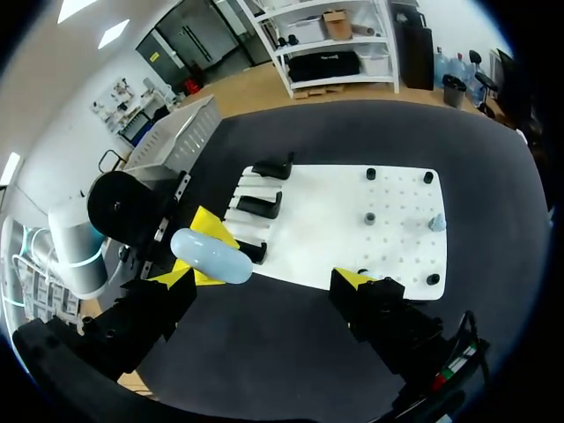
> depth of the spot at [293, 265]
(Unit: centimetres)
19.8 centimeters
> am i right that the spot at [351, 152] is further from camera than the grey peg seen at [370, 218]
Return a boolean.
true
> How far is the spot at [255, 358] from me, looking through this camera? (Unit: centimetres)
16.1 centimeters
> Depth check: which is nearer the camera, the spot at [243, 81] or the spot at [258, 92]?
the spot at [258, 92]
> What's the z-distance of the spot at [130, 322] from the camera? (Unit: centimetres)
4.2 centimeters
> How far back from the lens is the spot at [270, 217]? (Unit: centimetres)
23.2 centimeters
